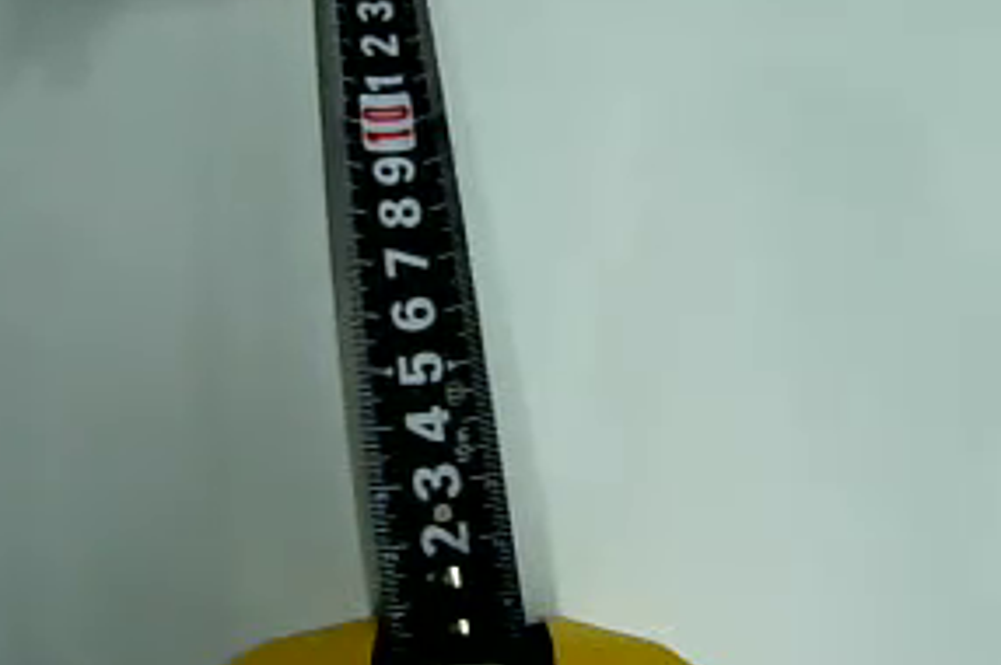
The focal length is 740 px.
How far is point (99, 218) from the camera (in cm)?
15.4
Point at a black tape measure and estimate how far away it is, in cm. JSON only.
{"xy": [428, 449], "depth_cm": 11.7}
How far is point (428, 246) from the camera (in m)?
0.13
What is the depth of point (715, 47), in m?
0.16
